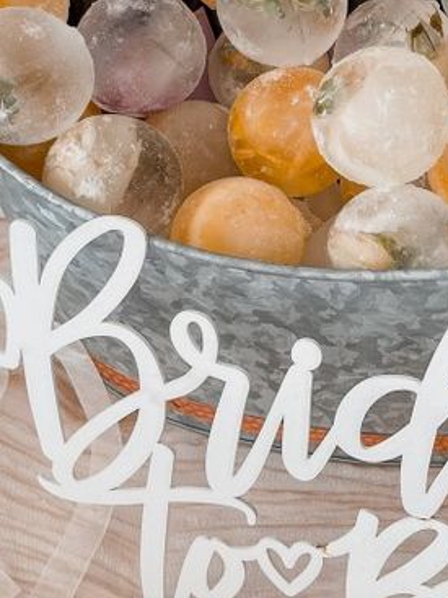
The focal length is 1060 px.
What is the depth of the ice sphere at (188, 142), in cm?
48.9
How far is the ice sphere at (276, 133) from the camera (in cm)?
44.5
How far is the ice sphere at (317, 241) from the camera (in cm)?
45.3
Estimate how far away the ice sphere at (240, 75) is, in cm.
50.9
